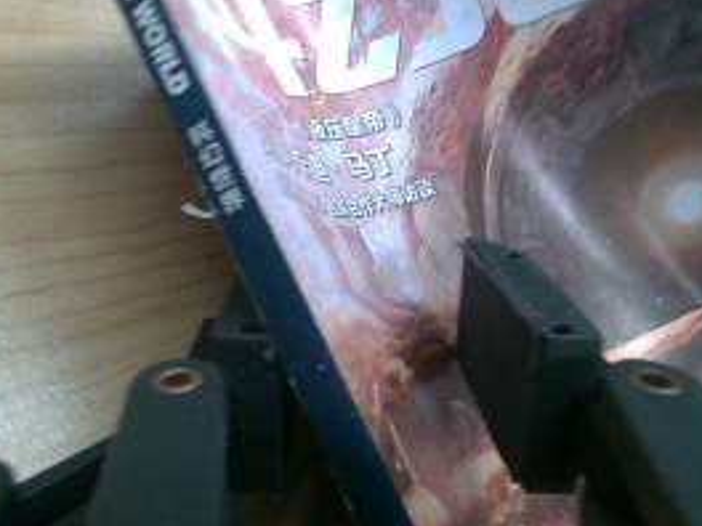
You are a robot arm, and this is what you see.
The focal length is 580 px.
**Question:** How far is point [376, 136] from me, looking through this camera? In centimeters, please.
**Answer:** 10.1cm

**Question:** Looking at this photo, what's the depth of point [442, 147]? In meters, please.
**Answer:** 0.106m

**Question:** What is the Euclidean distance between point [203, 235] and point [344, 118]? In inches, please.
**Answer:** 1.9in

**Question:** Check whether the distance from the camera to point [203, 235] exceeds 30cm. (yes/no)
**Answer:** No

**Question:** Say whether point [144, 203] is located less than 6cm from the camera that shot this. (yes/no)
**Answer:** No

